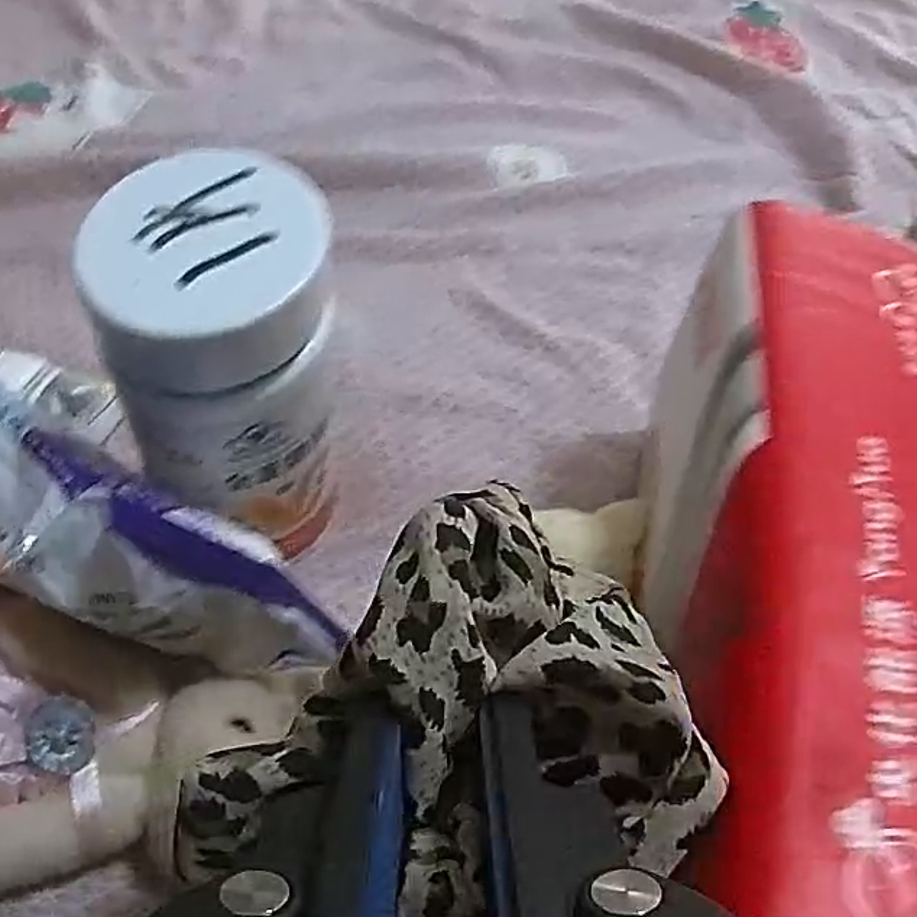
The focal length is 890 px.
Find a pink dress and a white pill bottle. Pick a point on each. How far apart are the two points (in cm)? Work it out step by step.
Pink dress: pixel (2, 748), depth ≈ 15.9 cm
White pill bottle: pixel (211, 350), depth ≈ 15.0 cm
Difference across the image ≈ 9.1 cm
Depth difference = 15.9 - 15.0 = 0.9 cm
Total distance = √(difference across the image² + depth difference²) = √(9.1² + 0.9²) = 9.1 cm
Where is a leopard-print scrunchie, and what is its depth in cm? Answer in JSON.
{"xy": [479, 611], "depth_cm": 11.8}
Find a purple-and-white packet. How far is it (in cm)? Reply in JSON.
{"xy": [117, 524], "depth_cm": 14.5}
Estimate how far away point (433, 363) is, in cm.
27.4
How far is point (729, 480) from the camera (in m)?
0.152
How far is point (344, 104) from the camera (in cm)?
36.2
